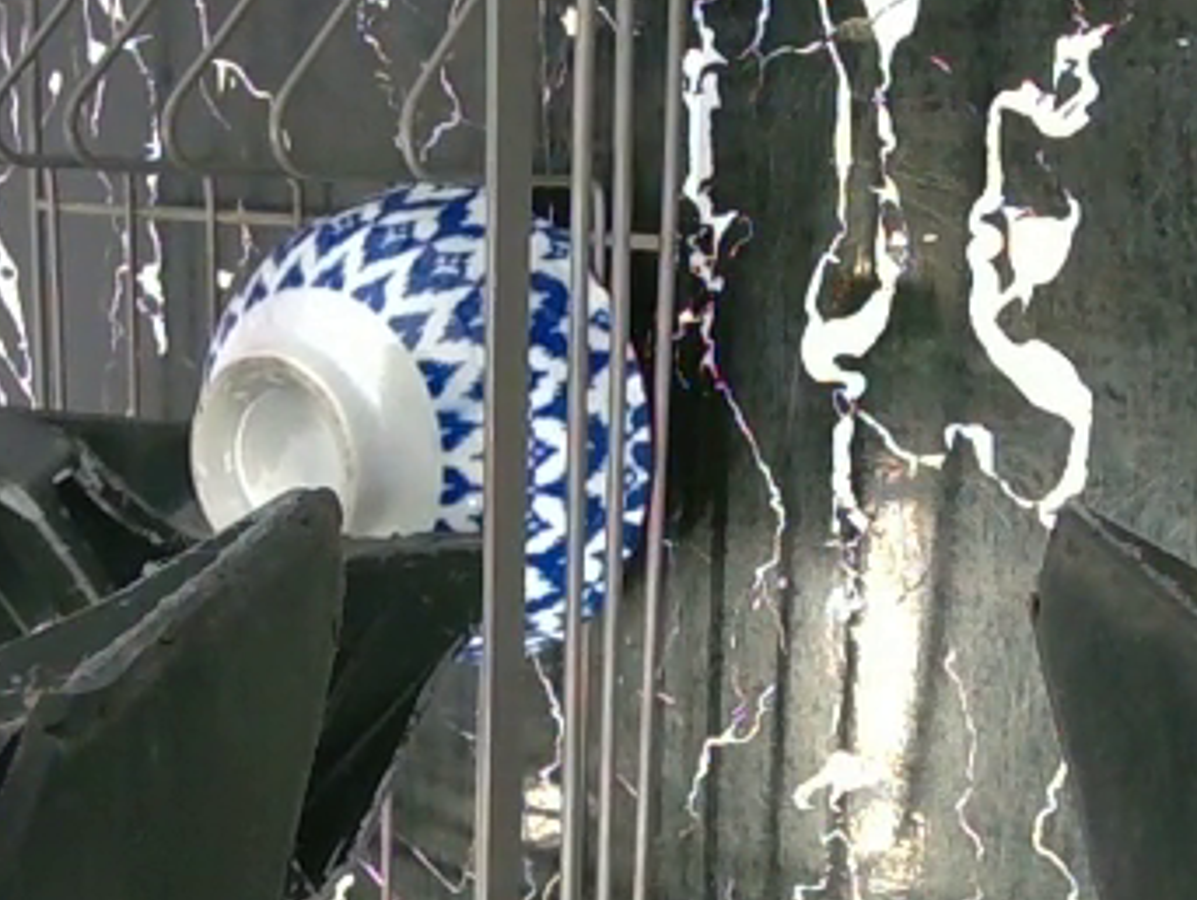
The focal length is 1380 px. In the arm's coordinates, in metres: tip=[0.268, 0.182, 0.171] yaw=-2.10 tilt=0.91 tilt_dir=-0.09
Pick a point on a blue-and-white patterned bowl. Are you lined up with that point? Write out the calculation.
Blue-and-white patterned bowl: at (404, 253)
Going straight down, the gripper lands at: (1054, 400)
Error right in the image: about -0.120 m
Error up in the image: about 0.032 m
Image right, in the arm's axes = (cos(yaw), sin(yaw)) = (cos(-2.10), sin(-2.10)) = (-0.505, -0.863)
Image up, in the arm's axes = (-sin(yaw), cos(yaw)) = (0.863, -0.505)
Move = error right * image right + error up * image up = -0.120 * (-0.505, -0.863) + 0.032 * (0.863, -0.505) = (0.088, 0.087) m
Goal = tip + move = (0.268, 0.182) + (0.088, 0.087) = (0.356, 0.269) m
Distance to move = sqrt(0.088^2 + 0.087^2) = 0.124 m
Lined up (within 0.02 m)? 0.124 >= 0.02, so no
